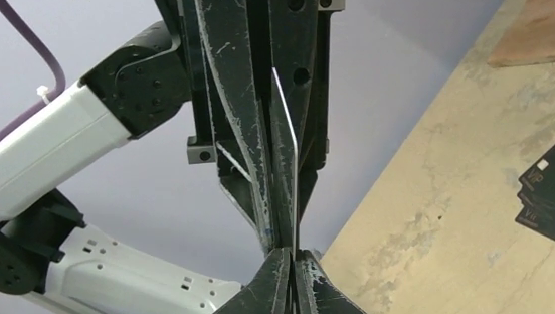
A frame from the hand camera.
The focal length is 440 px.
In the depth comparison of point x=240, y=224 and point x=319, y=60, the closer one is point x=319, y=60.
Point x=18, y=212 and point x=240, y=224 are 41.0 centimeters apart.
Point x=124, y=131 appears at a camera distance of 33.2 centimeters.
The photo places point x=18, y=212 at a depth of 39.6 centimeters.
The Euclidean distance from point x=358, y=30 to point x=319, y=60 measures 51.8 centimeters.
The camera sees point x=271, y=34 at a depth of 19.7 centimeters.
